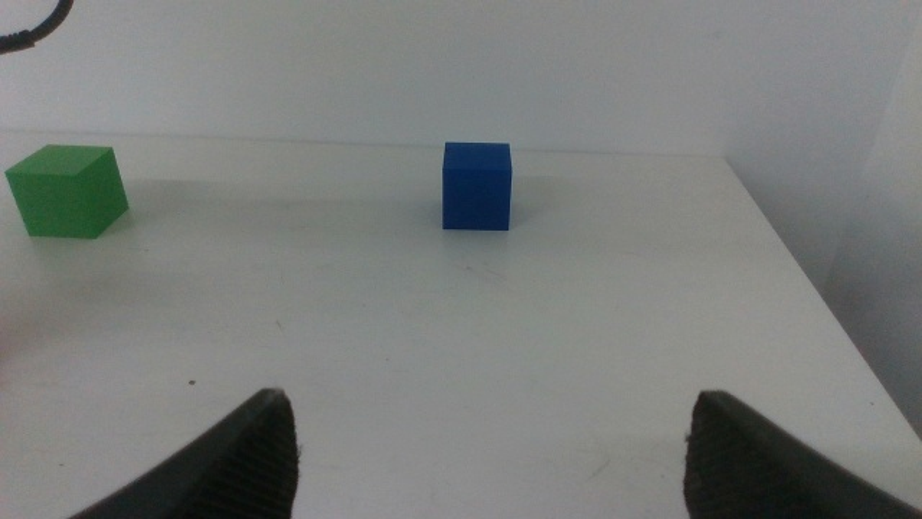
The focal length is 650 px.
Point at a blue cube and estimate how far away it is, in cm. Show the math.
Pixel: (479, 183)
Endpoints: (477, 143), (477, 229)
Apparent size = 229 - 143 = 86 px
Actual size ≈ 6.7 cm
Distance = focal length * actual size / apparent size = 650 * 6.7 / 86 = 50.6 cm
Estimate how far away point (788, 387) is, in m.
0.351
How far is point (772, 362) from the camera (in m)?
0.368
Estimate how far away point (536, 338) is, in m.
0.385
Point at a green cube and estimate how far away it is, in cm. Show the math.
Pixel: (65, 188)
Endpoints: (66, 146), (66, 237)
Apparent size = 237 - 146 = 91 px
Actual size ≈ 6.8 cm
Distance = focal length * actual size / apparent size = 650 * 6.8 / 91 = 48.6 cm
